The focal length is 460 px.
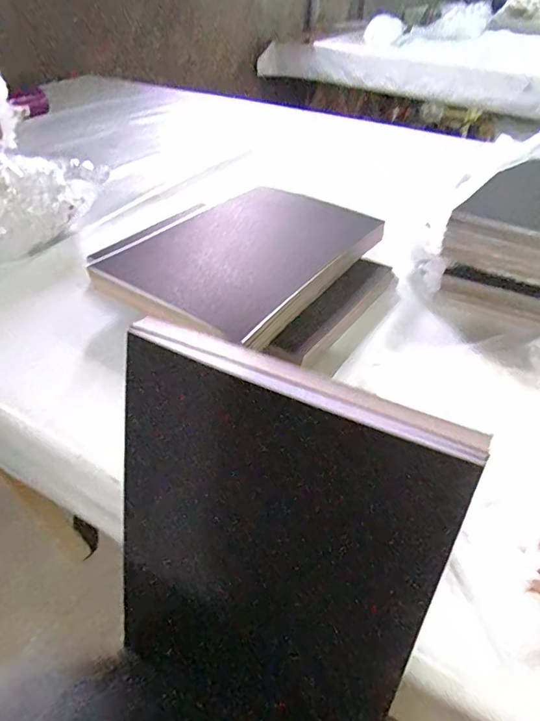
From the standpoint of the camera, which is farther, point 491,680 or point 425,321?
point 425,321

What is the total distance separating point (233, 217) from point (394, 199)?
58.8cm

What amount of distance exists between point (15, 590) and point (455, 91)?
247.2 centimetres

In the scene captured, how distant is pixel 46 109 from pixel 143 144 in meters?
0.295

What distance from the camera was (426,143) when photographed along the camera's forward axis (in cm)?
107.6

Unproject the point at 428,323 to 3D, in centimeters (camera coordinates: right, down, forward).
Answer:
(21.3, -4.9, 61.8)

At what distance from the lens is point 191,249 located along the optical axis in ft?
2.007

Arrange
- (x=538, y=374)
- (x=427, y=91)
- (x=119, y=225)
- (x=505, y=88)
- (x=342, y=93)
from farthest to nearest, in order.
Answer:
(x=342, y=93) → (x=427, y=91) → (x=505, y=88) → (x=119, y=225) → (x=538, y=374)

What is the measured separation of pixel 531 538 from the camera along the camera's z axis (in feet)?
1.308

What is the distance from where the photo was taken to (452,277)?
25.57 inches

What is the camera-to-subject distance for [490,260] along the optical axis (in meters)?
0.591

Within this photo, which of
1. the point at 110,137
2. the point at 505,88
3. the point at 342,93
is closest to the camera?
the point at 110,137

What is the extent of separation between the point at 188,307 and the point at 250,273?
98 millimetres

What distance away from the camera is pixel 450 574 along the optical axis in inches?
14.38

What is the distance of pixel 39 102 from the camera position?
3.814ft

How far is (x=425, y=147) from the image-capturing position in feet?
3.518

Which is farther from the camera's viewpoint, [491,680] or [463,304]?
[463,304]

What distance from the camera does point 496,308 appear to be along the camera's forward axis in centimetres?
62.7

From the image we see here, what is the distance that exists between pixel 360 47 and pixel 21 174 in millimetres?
2197

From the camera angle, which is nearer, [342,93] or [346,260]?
[346,260]

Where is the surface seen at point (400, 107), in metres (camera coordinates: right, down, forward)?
(0.707, -1.366, 2.479)

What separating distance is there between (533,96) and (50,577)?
2.365 meters

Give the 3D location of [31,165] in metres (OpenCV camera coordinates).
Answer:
(-0.363, -0.297, 0.698)
